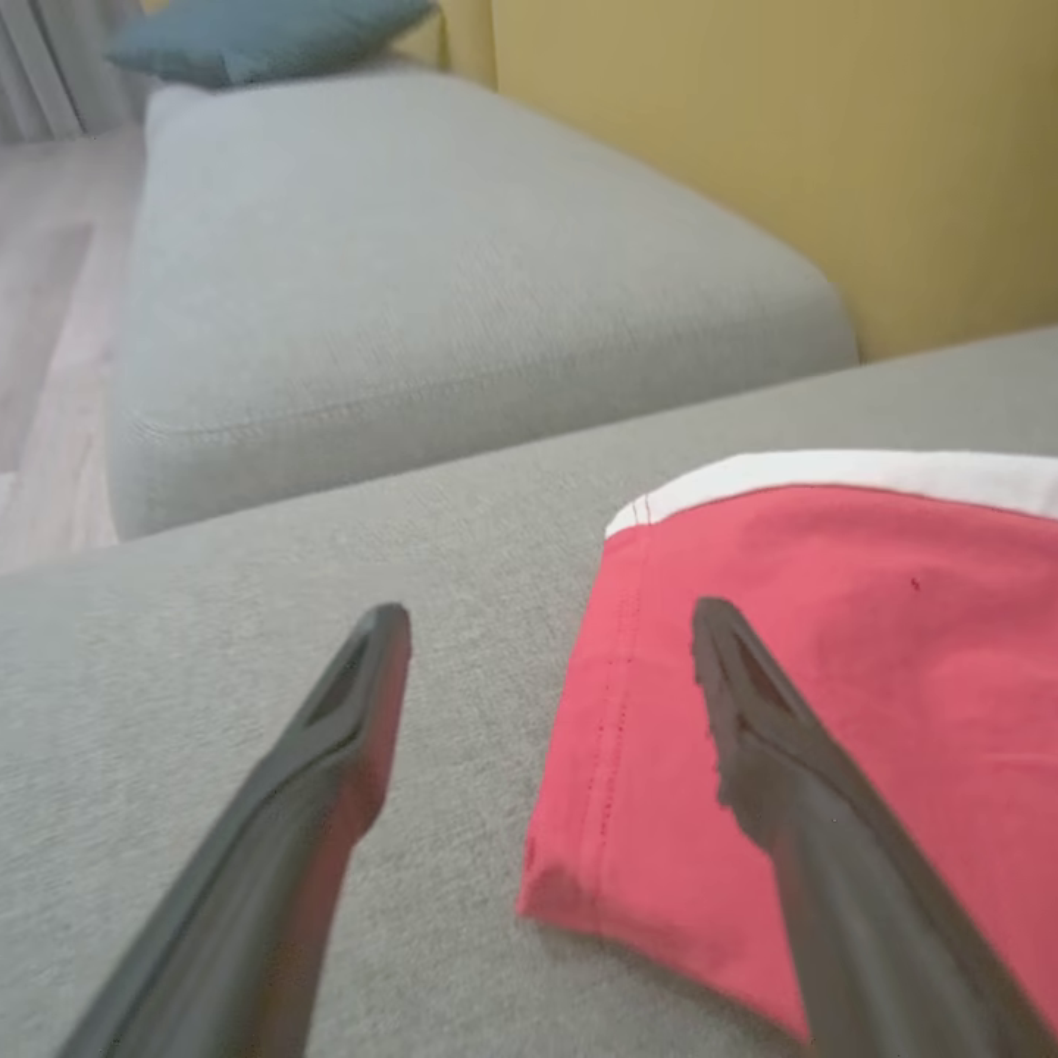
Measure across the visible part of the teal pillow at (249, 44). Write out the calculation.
Physical span ≈ 52.6 cm
Opposite edges: (112, 44), (385, 44)
Span in the image = 385 − 112 = 273 px
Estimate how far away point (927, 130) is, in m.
0.50
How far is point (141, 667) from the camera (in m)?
0.23
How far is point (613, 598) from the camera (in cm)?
21.4
